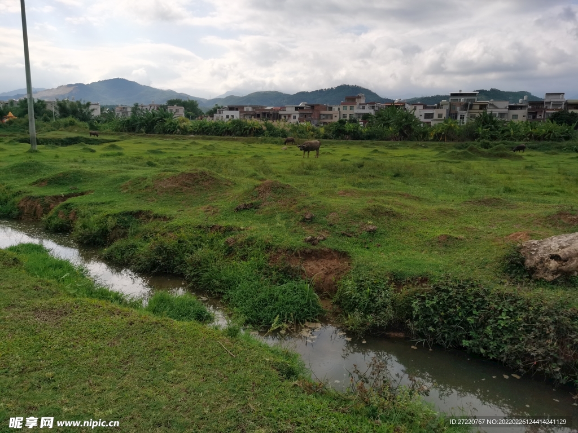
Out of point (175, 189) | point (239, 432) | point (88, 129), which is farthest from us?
point (88, 129)

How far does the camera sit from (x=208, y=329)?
5.32m

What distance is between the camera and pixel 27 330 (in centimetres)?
482

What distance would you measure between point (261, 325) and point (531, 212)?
7.31 meters

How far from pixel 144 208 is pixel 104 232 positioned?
1194mm

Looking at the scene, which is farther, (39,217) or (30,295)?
(39,217)

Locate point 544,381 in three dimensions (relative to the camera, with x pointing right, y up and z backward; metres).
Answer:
(3.17, -2.04, -5.11)

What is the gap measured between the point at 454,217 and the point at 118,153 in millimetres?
19092

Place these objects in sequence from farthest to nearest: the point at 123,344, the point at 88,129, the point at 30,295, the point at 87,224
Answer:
the point at 88,129 > the point at 87,224 > the point at 30,295 > the point at 123,344

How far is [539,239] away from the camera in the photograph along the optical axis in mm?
7223

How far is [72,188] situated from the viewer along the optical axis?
13133 millimetres

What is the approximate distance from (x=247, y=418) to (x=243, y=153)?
75.9 ft

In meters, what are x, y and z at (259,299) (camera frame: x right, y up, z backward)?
(-0.49, -1.37, -6.82)

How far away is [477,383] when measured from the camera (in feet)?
16.9

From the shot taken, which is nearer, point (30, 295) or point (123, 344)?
point (123, 344)

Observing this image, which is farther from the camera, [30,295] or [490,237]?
[490,237]

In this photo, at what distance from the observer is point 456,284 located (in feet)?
19.9

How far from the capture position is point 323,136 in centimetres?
4316

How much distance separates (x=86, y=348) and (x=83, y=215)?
7092 millimetres

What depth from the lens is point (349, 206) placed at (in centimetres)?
985

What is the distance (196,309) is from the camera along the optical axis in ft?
21.3

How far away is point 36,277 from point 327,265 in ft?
15.8

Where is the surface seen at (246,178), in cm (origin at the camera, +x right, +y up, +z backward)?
(-154, 138, -1494)
